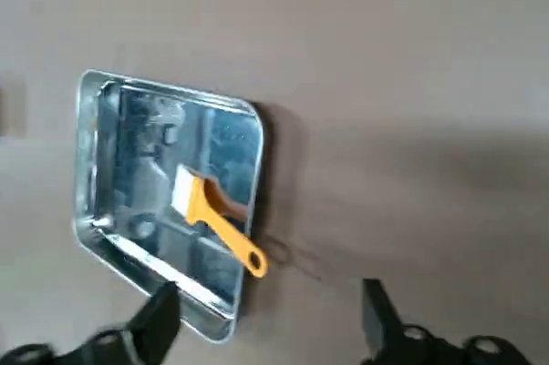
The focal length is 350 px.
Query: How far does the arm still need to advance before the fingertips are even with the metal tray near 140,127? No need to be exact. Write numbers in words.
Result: two hundred twenty-one millimetres
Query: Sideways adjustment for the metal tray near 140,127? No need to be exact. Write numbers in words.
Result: one hundred fifty-one millimetres left
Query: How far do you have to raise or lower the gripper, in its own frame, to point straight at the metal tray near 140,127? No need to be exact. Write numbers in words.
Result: sixty-five millimetres up
